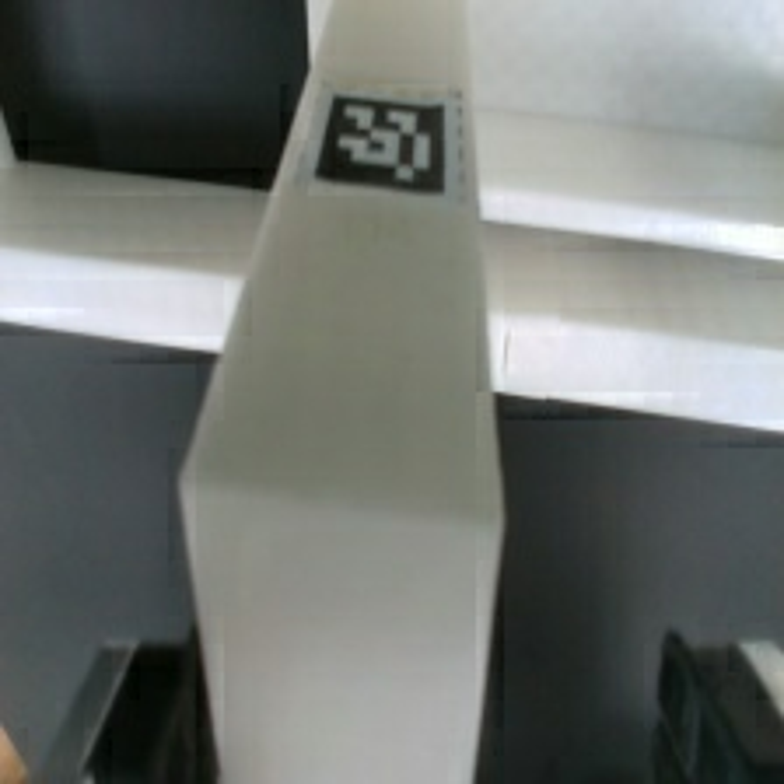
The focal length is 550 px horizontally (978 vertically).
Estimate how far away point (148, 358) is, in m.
0.253
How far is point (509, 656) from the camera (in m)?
0.323
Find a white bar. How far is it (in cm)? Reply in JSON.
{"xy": [341, 495], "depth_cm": 5.2}
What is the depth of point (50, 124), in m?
0.205
